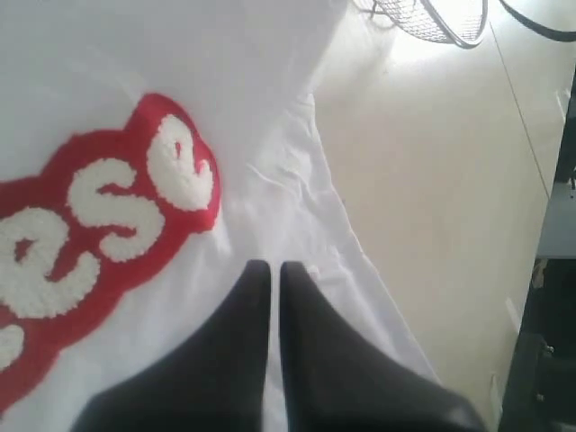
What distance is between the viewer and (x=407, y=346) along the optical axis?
0.360 metres

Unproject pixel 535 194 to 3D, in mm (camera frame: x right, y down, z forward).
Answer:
(384, -2, 690)

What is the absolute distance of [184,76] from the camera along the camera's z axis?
233 mm

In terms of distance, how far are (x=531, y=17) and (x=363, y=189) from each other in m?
0.705

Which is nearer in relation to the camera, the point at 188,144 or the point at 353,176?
the point at 188,144

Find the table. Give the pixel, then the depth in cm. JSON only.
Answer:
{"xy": [432, 180], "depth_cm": 44.4}

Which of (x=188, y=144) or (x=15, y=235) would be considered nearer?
(x=15, y=235)

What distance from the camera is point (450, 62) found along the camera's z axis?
52.0 cm

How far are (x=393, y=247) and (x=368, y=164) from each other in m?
0.074

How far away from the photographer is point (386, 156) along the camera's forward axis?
0.386 metres

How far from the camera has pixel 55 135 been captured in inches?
6.82

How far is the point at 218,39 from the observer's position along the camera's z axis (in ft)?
0.837

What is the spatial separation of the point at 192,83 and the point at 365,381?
20.3 cm

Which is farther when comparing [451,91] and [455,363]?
[451,91]

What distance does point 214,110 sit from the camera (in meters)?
0.247

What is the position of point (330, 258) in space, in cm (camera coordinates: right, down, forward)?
(3.1, 4.3, 30.5)

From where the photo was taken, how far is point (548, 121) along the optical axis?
816 mm

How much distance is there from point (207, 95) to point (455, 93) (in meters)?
0.372

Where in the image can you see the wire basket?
(432, 18)
